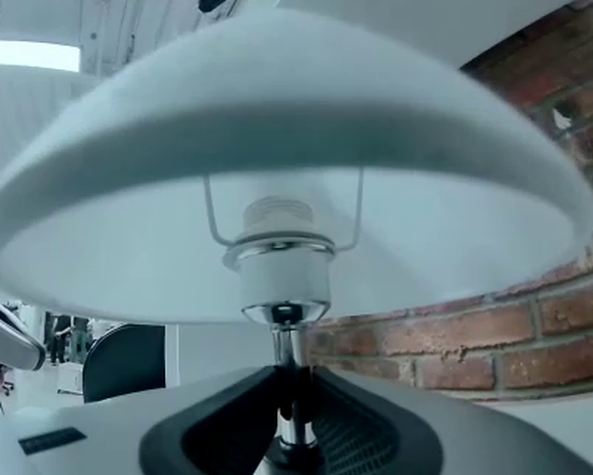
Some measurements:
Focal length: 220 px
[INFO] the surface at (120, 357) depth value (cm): 42.0
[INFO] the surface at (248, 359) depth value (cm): 30.9
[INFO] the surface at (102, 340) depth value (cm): 39.9
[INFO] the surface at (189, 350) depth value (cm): 26.8
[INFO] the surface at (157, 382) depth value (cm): 47.1
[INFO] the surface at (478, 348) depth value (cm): 22.3
